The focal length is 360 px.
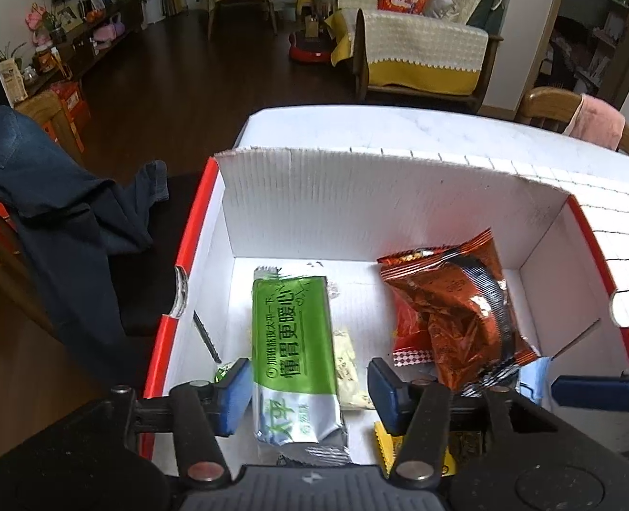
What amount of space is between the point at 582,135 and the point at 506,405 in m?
0.91

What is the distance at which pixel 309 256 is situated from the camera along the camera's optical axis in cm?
30.2

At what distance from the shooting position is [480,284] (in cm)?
18.9

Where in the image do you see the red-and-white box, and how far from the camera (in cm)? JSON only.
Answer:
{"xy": [566, 230], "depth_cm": 23.3}

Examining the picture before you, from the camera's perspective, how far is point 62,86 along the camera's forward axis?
1579 mm

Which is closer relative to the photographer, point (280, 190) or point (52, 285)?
point (280, 190)

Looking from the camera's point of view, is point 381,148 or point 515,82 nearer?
point 381,148

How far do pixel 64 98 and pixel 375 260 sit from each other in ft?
7.02

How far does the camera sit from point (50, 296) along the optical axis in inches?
19.85

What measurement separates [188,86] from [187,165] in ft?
2.92

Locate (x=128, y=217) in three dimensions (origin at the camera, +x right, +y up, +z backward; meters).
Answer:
(-0.360, 0.079, -0.625)

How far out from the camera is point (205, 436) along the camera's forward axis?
0.224ft

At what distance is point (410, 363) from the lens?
0.23 metres

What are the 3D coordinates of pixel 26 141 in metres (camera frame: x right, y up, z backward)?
(-0.506, 0.214, -0.455)

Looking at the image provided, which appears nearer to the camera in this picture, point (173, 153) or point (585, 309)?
point (585, 309)

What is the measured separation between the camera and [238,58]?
232.1cm

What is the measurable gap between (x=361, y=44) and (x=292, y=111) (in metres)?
1.50

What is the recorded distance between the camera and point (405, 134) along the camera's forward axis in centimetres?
44.4
